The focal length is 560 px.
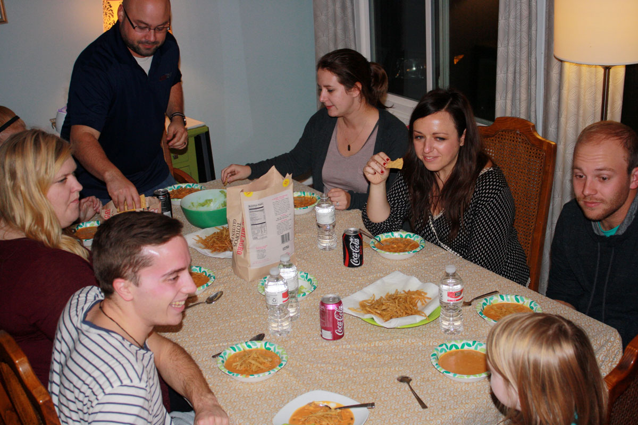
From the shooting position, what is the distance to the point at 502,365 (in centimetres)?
117

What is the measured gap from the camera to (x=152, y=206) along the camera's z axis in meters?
2.45

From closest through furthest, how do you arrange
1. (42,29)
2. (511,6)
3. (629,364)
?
1. (629,364)
2. (511,6)
3. (42,29)

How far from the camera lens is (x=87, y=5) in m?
3.91

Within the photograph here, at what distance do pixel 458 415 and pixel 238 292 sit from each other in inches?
34.9

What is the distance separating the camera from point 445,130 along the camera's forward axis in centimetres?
224

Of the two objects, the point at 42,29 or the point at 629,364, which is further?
the point at 42,29

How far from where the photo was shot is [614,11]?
2.22 m

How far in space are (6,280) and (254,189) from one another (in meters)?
0.81

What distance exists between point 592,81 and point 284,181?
170 centimetres

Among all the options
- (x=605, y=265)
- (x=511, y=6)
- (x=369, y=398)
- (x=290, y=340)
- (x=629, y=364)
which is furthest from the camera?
(x=511, y=6)

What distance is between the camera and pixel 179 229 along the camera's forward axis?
1414mm

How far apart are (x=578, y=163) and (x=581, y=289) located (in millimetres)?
507

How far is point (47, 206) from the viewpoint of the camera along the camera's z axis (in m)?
1.74

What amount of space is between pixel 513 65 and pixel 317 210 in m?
1.53

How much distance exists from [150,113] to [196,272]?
4.19 feet

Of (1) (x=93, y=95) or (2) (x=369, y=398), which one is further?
(1) (x=93, y=95)

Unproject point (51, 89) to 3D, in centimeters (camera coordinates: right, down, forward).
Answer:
(-186, -86, 393)

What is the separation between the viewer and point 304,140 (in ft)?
10.2

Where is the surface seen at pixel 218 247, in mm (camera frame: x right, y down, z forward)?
(-399, 141, 2242)

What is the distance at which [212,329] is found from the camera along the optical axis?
173cm

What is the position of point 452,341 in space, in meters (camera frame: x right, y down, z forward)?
(0.36, 0.35, 1.53)
